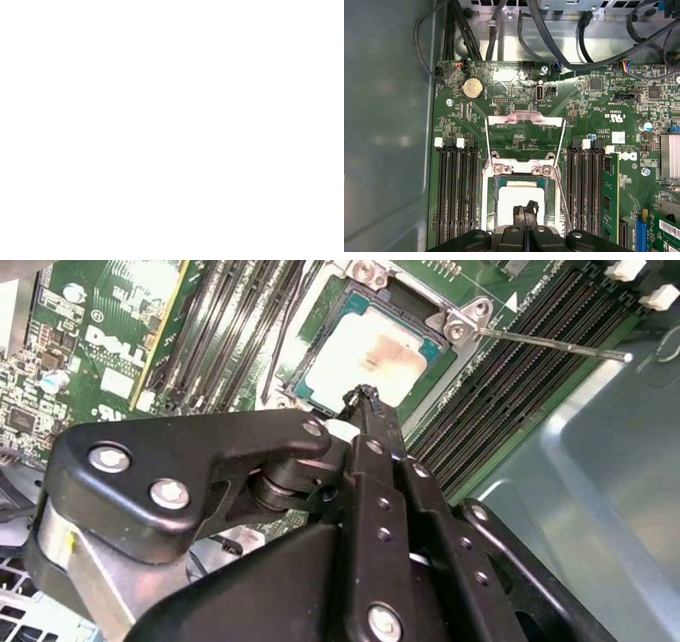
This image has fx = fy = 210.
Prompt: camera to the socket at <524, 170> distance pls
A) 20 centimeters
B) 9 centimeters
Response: A

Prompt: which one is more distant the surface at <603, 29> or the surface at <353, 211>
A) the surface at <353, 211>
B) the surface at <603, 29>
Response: B

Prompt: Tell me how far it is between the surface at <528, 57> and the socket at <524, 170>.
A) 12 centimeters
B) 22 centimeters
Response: A

